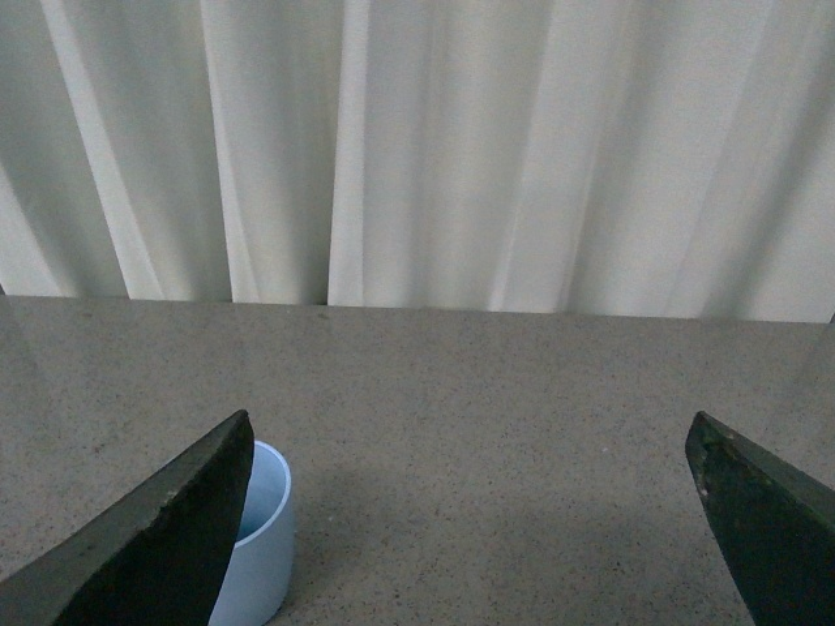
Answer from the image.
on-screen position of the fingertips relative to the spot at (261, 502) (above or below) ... Above.
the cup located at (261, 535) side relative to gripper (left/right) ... Left.
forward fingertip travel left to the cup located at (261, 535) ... 10 cm.
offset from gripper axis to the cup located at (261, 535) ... Left by 9 cm and down by 16 cm.
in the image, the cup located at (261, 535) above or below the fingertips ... Below.
